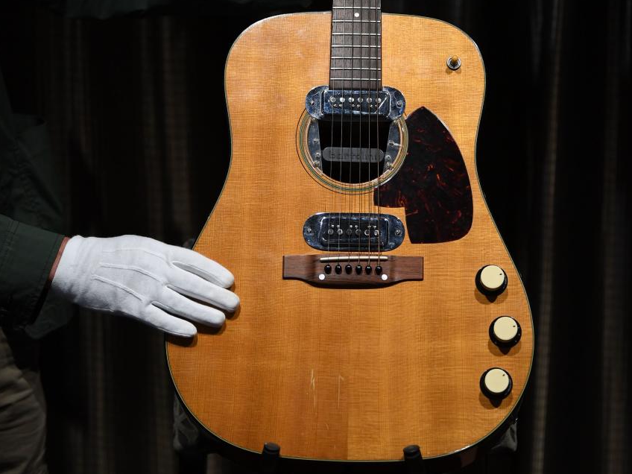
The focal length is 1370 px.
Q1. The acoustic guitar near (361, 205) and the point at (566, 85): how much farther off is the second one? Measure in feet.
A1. 1.3 feet.

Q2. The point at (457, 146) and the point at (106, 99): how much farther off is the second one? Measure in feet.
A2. 1.4 feet.

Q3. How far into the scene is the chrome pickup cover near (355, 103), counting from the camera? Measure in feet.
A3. 5.2 feet.

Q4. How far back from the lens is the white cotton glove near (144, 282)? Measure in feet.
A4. 5.1 feet.

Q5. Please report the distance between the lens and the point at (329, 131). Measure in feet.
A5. 5.3 feet.

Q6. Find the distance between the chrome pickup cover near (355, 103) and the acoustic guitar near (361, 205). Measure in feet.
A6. 0.4 feet.

